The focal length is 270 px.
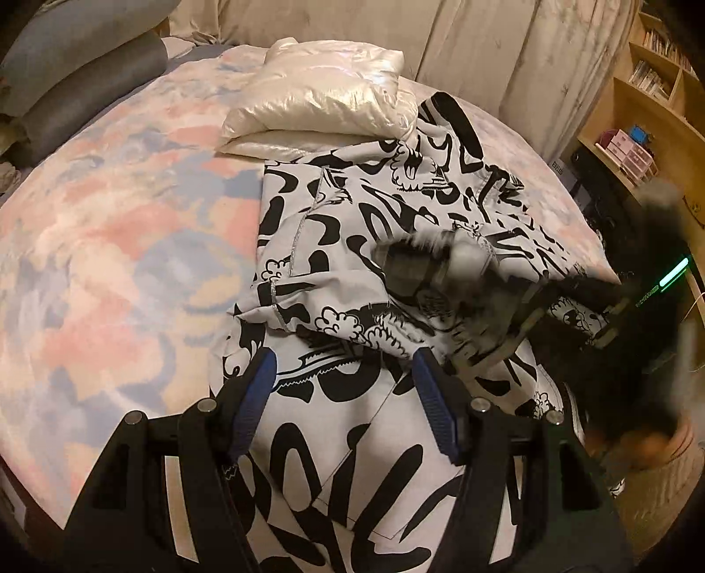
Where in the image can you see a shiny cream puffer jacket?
(326, 102)

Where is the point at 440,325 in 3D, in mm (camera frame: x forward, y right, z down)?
(200, 72, 34)

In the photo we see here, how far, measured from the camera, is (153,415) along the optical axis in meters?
0.146

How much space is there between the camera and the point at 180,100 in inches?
17.11

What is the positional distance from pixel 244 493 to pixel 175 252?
22.6 cm

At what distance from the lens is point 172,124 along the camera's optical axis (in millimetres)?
377

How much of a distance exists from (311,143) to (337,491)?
16.13 inches

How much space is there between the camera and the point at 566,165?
1116 mm

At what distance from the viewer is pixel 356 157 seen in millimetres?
349

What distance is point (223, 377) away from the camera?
183 mm

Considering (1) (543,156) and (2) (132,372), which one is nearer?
(2) (132,372)

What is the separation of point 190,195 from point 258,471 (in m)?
0.307

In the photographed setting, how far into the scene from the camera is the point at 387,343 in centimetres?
19.2

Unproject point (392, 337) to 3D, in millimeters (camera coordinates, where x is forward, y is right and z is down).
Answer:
(193, 32, 41)

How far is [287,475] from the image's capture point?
14.4cm

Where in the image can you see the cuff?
[423,265]

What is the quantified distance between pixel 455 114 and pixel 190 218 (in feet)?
1.705

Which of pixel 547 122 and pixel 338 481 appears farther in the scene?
pixel 547 122

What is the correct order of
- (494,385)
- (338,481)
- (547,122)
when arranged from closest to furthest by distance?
(338,481), (494,385), (547,122)

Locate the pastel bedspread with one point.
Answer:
[110,247]
